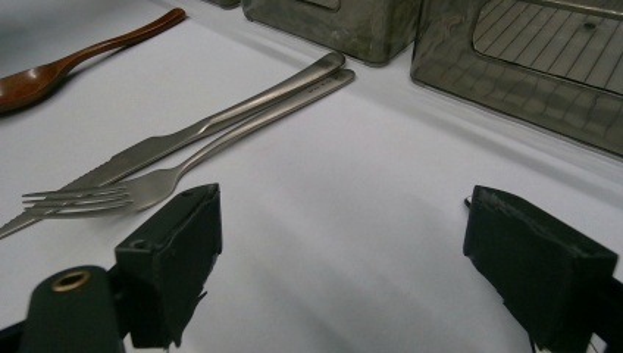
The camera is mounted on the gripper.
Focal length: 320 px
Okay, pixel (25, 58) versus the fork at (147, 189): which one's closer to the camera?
fork at (147, 189)
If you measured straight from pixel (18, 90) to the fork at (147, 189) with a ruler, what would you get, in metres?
0.146
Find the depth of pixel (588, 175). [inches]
5.9
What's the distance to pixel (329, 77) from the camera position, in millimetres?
215
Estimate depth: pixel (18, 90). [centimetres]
22.1
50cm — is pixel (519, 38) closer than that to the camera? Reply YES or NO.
YES
